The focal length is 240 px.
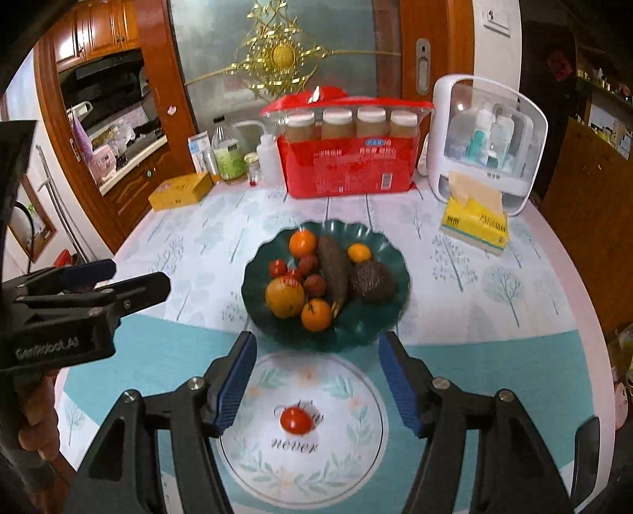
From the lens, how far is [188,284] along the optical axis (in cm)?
38.8

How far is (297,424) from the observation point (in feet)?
0.708

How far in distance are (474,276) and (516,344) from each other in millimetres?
136

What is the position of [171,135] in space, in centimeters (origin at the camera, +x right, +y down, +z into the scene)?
(-46.7, -43.9, 57.8)

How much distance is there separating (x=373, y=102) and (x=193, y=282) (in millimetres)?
464

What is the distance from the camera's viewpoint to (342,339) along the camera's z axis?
288 mm

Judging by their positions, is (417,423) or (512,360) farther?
(512,360)

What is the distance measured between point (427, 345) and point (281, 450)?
22.2 cm

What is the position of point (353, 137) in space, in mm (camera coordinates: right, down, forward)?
(67, -254, 401)

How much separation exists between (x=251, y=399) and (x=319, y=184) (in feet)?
1.361

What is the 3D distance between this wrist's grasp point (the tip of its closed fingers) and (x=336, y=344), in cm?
16.0

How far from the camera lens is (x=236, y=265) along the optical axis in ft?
1.339

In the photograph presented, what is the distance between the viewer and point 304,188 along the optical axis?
1.607 feet

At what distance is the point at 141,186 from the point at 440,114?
5.425 ft

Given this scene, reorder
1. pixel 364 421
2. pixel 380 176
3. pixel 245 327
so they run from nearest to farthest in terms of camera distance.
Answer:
1. pixel 364 421
2. pixel 245 327
3. pixel 380 176

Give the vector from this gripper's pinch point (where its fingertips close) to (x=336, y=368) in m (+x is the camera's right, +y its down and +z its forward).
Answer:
(0.023, 0.081, 0.150)

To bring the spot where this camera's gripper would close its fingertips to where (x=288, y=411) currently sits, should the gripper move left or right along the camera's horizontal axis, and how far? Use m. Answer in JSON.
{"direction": "left", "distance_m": 0.032}

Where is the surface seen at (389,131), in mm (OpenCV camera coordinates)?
(139, -272, 394)

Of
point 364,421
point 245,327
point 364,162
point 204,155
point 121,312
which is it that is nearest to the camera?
point 121,312

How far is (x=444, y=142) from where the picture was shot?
0.373 m

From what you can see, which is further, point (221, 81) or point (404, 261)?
point (221, 81)

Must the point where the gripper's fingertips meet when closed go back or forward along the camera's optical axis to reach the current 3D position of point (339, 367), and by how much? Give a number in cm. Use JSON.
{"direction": "forward", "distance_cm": 15.1}

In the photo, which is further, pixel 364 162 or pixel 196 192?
pixel 196 192

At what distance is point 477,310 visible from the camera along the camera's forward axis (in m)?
0.304

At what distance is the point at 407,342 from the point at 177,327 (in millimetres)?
342

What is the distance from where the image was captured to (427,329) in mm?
299

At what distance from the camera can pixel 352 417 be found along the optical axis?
0.237 metres
